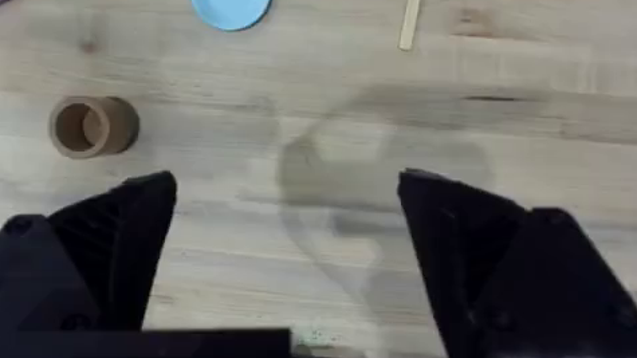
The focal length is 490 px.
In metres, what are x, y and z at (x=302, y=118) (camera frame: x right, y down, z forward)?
(-0.016, -0.060, 0.487)

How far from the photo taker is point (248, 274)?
0.505m

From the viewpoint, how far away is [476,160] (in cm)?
49.3

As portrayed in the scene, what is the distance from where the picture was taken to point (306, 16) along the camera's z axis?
0.475 m

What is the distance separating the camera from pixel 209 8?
0.467 meters

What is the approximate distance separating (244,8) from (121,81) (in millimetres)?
145

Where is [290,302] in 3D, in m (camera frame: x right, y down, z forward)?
(-0.030, 0.126, 0.509)

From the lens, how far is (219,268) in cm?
50.4

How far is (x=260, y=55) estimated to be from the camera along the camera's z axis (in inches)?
18.86

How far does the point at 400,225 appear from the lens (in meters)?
0.500

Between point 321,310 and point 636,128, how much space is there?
35.3 centimetres

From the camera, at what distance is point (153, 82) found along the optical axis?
0.481m

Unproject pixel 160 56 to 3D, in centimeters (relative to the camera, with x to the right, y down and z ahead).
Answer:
(-15.9, -12.3, 47.8)

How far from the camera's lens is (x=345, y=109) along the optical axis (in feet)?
1.594

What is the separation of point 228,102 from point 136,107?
95mm

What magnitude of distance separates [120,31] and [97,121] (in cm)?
9.5

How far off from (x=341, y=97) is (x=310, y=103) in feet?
0.102

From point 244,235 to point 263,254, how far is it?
1.07 inches
